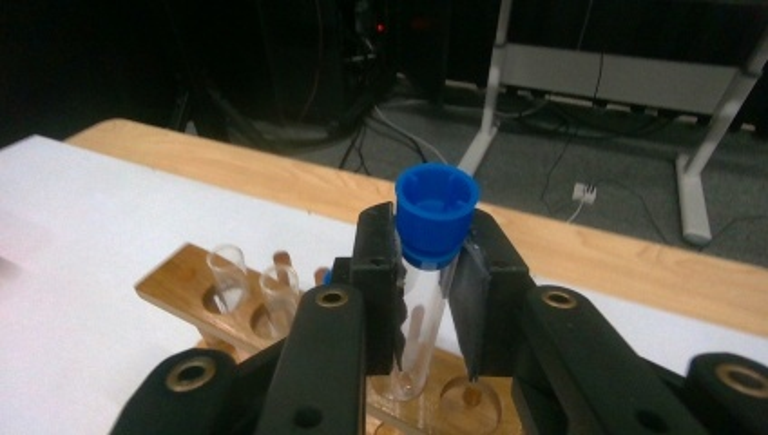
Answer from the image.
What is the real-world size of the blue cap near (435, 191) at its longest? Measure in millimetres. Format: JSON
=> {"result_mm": 22}
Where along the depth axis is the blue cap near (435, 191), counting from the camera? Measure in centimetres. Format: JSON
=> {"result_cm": 9}
